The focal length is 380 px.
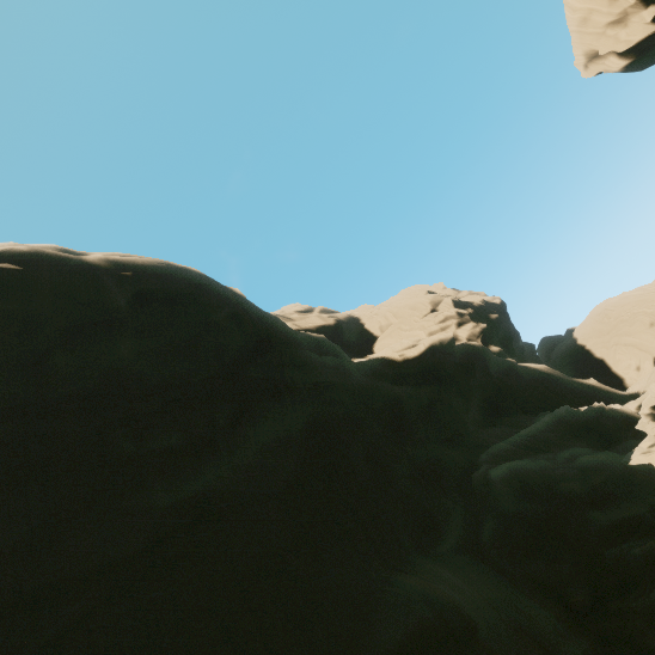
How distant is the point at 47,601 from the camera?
11404 mm

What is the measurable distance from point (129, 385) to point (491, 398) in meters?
32.1

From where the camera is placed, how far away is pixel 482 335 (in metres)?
48.3

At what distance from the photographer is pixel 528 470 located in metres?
19.6

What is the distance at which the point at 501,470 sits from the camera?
19.3 metres

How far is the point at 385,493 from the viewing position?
2118 cm

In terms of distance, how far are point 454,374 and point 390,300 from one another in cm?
3492

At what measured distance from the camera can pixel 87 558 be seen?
43.7ft

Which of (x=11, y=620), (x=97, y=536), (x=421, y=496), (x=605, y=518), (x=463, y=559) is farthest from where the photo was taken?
(x=421, y=496)

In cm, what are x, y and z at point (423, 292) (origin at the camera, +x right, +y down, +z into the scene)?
(1624, -579, 6602)

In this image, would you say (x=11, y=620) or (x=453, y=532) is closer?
(x=11, y=620)

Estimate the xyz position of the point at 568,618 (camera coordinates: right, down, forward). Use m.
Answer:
(10.67, 12.95, 16.81)

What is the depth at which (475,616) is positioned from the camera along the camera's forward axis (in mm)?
13950

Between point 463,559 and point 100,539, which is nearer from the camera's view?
point 100,539

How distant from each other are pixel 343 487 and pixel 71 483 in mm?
12965

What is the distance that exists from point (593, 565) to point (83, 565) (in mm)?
21476

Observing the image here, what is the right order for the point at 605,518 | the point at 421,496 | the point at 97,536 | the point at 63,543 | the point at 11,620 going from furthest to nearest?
1. the point at 421,496
2. the point at 605,518
3. the point at 97,536
4. the point at 63,543
5. the point at 11,620

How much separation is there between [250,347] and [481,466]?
1655 cm

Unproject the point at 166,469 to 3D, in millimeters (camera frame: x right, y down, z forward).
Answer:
(-7283, 6439, 16746)

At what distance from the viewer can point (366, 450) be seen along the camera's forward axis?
23.9 meters

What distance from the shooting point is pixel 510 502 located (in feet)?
64.4

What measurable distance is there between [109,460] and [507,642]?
17446 millimetres

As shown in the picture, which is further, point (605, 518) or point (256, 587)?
point (605, 518)
